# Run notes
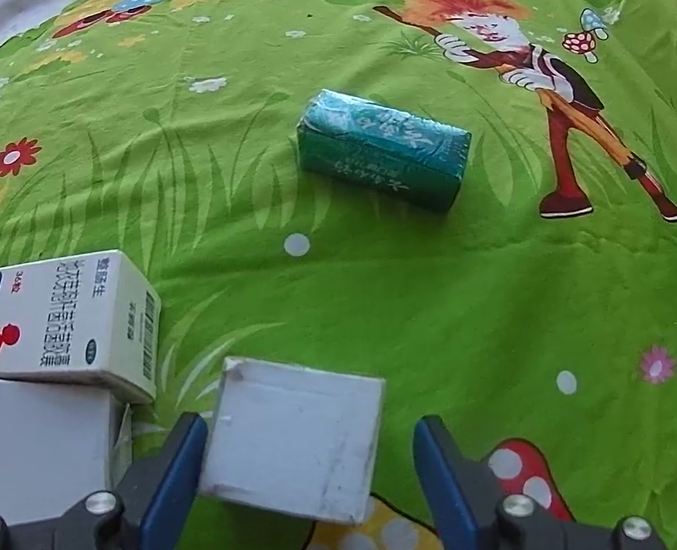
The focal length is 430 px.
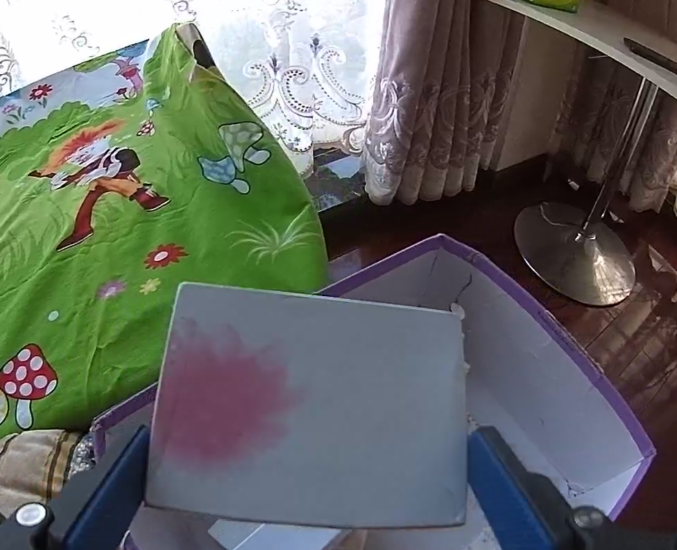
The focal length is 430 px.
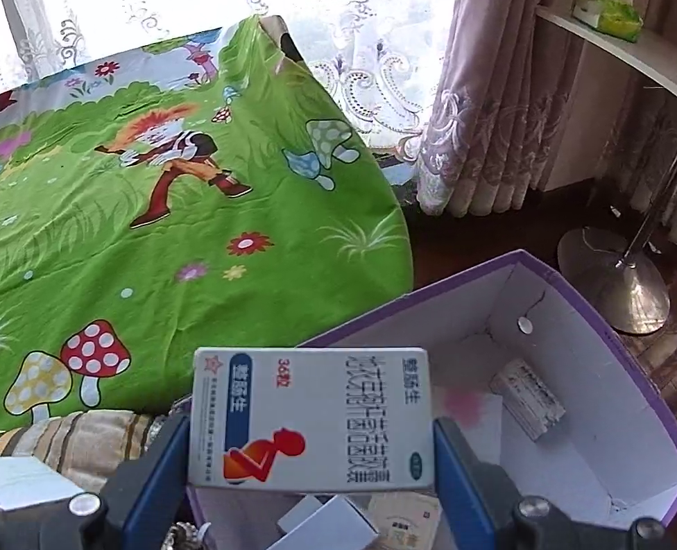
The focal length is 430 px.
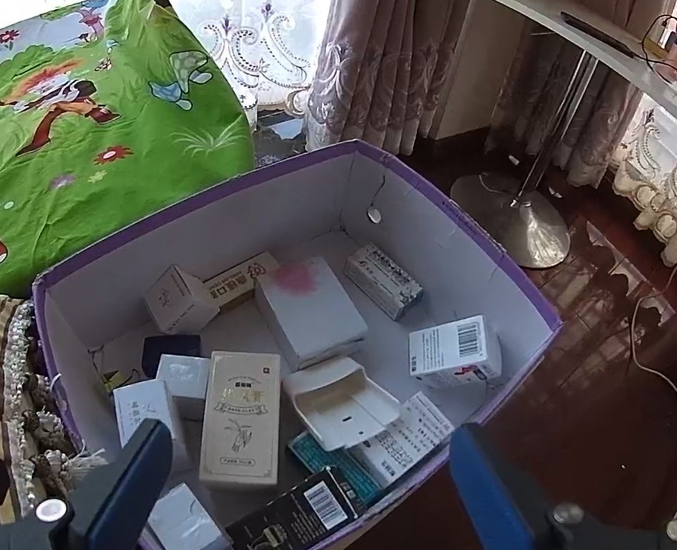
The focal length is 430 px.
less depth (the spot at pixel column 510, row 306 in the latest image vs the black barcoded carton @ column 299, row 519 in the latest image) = the black barcoded carton @ column 299, row 519 in the latest image
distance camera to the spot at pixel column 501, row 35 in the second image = 88 centimetres
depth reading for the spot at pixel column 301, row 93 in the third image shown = 40 centimetres
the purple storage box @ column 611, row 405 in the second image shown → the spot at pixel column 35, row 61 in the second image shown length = 93 centimetres
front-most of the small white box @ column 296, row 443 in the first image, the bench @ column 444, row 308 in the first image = the small white box
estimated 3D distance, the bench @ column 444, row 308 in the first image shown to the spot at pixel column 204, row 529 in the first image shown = 12 centimetres
